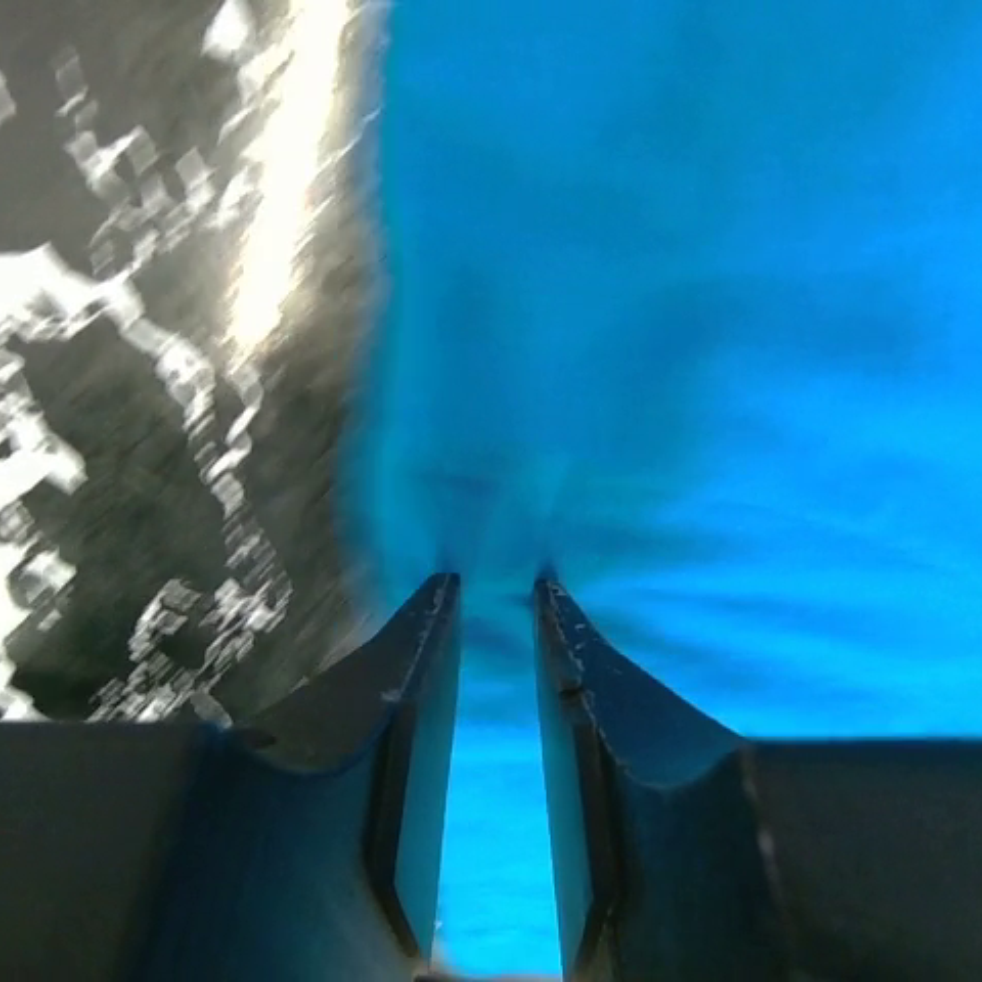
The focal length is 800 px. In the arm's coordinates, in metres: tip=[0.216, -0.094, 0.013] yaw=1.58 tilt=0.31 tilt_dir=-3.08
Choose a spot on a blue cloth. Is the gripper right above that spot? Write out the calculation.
Blue cloth: at (768, 332)
Spot straight below the gripper: (495, 579)
Gap right in the image ≈ 0.042 m
Gap up in the image ≈ 0.052 m
Image right, in the arm's axes = (cos(yaw), sin(yaw)) = (cos(1.58), sin(1.58)) = (-0.009, 1.000)
Image up, in the arm's axes = (-sin(yaw), cos(yaw)) = (-1.000, -0.009)
Move = gap right * image right + gap up * image up = 0.042 * (-0.009, 1.000) + 0.052 * (-1.000, -0.009) = (-0.052, 0.042) m
Goal = tip + move = (0.216, -0.094) + (-0.052, 0.042) = (0.164, -0.052) m
Distance to move = sqrt((-0.052)^2 + 0.042^2) = 0.067 m
Lined up (within 0.02 m)? 0.067 >= 0.02, so no
